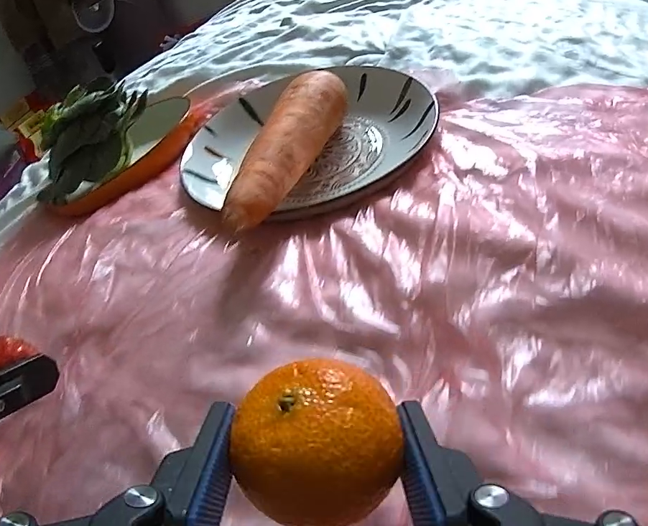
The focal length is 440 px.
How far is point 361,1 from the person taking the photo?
1.762ft

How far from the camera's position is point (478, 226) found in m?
0.206

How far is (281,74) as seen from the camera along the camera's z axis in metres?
0.408

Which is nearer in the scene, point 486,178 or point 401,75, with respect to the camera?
point 486,178

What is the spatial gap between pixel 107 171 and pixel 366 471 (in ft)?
1.186

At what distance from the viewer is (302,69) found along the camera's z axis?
40.3 cm

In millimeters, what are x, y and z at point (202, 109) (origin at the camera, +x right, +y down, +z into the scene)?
(-115, -149, 395)

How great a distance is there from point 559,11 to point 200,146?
0.418 meters

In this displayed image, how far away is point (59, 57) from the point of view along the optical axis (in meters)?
1.394

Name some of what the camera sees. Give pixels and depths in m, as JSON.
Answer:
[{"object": "apple", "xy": [10, 351], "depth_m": 0.160}]

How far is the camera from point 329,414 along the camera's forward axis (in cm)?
9.3

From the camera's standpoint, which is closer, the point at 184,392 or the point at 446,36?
the point at 184,392

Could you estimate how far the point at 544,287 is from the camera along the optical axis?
172 millimetres

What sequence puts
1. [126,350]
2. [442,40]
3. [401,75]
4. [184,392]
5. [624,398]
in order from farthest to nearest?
[442,40] → [401,75] → [126,350] → [184,392] → [624,398]

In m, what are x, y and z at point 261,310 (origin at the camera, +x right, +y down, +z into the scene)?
(-0.030, 0.023, 0.215)

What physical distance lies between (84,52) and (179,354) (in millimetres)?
1832

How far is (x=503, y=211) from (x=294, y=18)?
444mm

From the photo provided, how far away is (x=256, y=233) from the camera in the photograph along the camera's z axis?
0.257 metres
